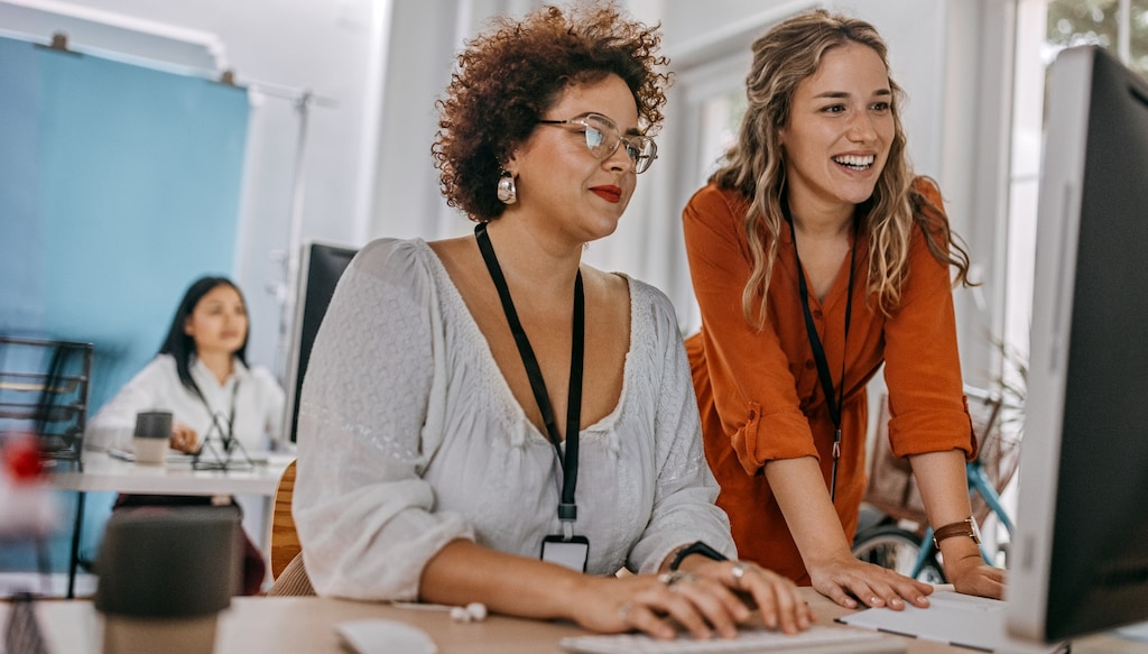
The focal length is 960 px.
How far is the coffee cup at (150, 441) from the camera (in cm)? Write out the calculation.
Edge pixels: (152, 409), (152, 465)
Real size ≈ 15.7 cm
Size in the image = 465 - 409 = 56 px
Distance from the camera = focal length * real size / size in the image = 960 * 15.7 / 56 = 269.1 cm
